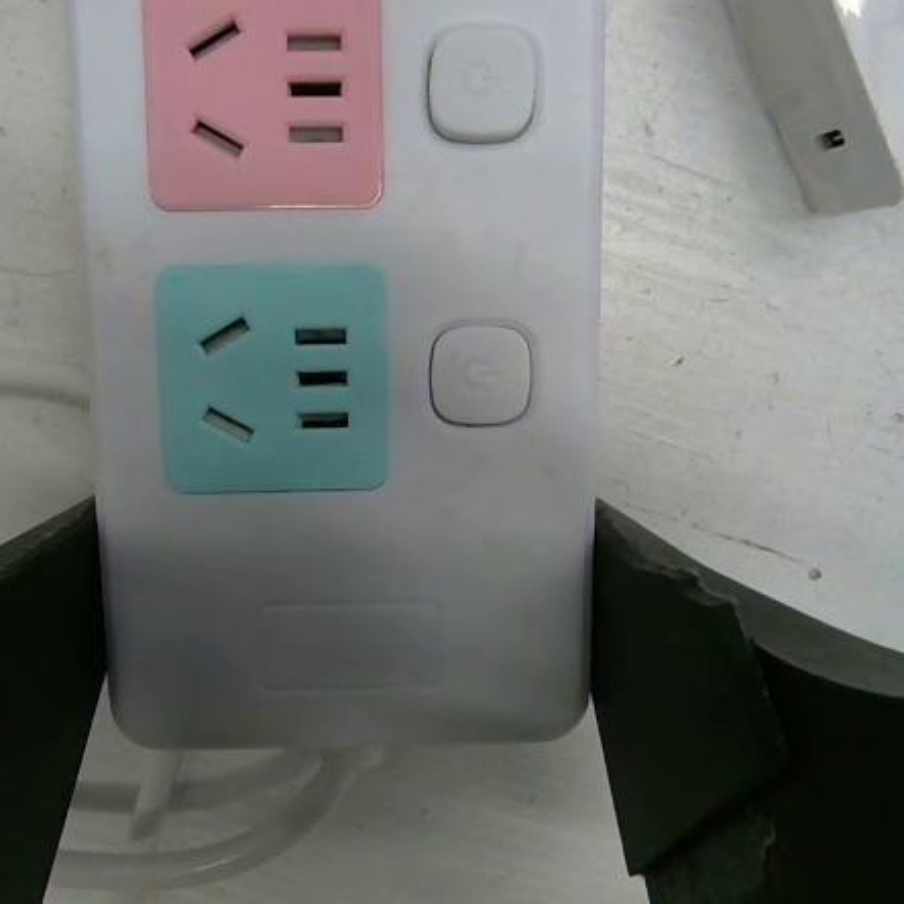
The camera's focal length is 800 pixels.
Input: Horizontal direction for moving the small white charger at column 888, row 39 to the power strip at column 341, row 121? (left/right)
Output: Left
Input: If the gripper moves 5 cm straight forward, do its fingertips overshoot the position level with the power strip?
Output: Yes
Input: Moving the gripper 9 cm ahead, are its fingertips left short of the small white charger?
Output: No
